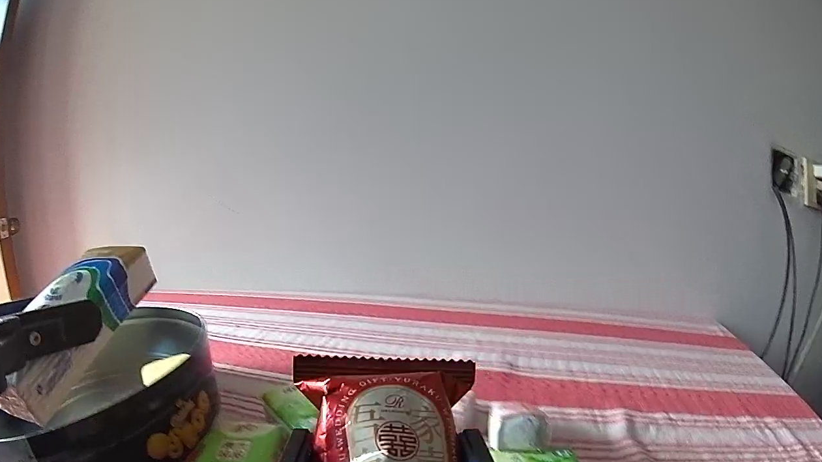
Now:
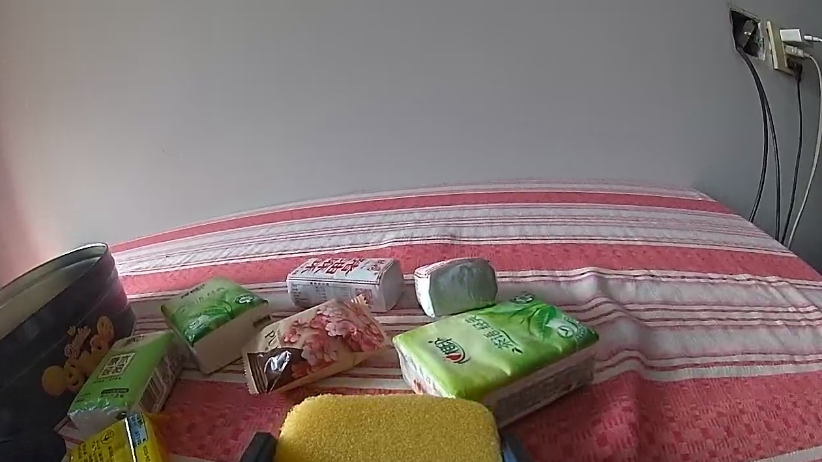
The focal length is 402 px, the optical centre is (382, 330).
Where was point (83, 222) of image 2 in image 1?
hidden
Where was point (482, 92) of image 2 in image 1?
[544, 221]
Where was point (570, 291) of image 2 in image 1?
[605, 431]
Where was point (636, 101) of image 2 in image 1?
[677, 241]
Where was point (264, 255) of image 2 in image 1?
[340, 351]
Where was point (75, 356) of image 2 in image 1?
[179, 426]
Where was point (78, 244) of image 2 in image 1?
hidden
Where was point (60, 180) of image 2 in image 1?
[127, 214]
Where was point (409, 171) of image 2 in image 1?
[468, 284]
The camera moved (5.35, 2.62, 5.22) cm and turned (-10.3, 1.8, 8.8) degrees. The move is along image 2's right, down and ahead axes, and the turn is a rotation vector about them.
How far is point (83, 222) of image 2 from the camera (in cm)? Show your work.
In image 1: hidden, so can't triangulate
Depth by eye ≈ 59.0 cm
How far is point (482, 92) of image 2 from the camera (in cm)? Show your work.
In image 1: (544, 221)
Lens distortion: too large to triangulate
Depth by eye ≈ 44.0 cm
